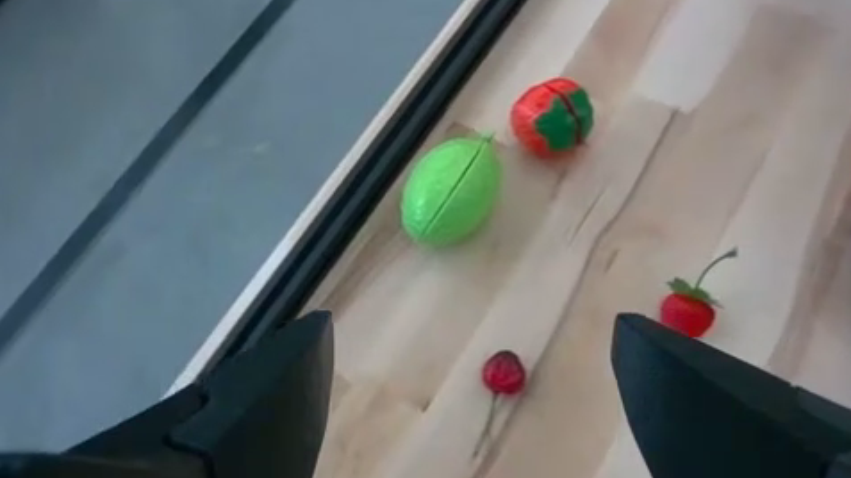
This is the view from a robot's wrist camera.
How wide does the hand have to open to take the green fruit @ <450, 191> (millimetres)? 53
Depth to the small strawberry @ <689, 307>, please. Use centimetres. 28.1
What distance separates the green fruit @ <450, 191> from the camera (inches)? 12.3
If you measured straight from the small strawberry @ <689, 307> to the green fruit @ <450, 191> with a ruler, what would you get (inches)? 5.2
